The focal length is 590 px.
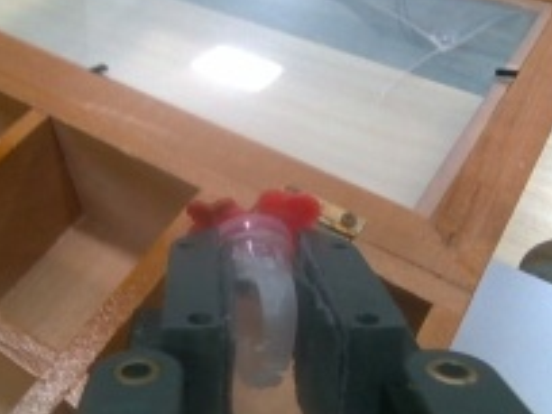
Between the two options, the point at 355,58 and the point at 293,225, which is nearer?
the point at 293,225

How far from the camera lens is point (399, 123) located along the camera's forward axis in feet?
0.660

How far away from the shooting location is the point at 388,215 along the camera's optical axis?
15.8 cm

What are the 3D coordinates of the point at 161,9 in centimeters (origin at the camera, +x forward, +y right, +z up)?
(24.6, -4.8, 8.2)

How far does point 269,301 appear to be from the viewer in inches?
3.46

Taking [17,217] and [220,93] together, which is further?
[220,93]

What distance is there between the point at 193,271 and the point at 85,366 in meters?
0.051

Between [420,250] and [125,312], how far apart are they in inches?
2.88

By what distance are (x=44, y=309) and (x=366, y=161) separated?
0.371 ft

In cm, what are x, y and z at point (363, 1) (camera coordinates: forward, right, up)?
(26.4, 3.7, 8.8)

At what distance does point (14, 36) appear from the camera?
0.215 metres

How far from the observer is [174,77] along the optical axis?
211 mm

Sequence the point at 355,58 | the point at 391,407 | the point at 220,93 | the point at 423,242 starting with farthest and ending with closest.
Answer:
1. the point at 355,58
2. the point at 220,93
3. the point at 423,242
4. the point at 391,407

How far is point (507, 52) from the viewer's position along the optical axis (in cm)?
23.6

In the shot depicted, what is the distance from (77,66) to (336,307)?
5.96 inches

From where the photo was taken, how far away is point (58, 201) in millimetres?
192

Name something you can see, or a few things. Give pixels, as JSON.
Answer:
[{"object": "clear red-capped tube", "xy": [261, 274]}]

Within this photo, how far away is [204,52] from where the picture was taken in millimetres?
225
